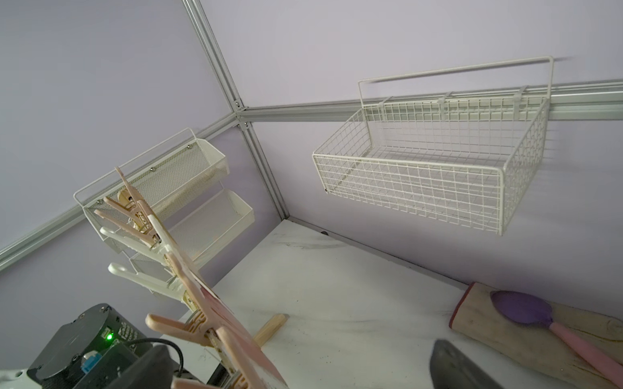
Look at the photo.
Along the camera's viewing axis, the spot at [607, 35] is 29.6cm out.
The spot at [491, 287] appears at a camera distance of 58.5cm.
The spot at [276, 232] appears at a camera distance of 98.5cm.
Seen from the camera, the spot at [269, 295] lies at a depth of 75.8cm.
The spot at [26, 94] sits 53.9cm from the camera.
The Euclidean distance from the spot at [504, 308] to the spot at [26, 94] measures 104.0cm.
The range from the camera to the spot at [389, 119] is 50.2cm.
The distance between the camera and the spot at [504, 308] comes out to 52.6cm.
